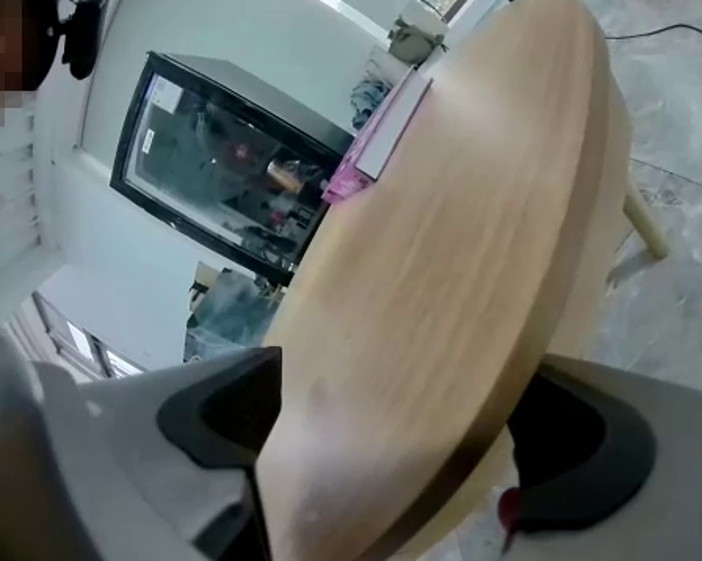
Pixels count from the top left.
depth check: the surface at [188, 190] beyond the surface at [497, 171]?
Yes
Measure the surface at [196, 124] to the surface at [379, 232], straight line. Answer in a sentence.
The straight-line distance between the surface at [196, 124] and the surface at [379, 232] is 58.9 centimetres.
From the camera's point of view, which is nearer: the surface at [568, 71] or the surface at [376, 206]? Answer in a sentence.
Between the surface at [376, 206] and the surface at [568, 71], the nearer to the camera turns out to be the surface at [568, 71].
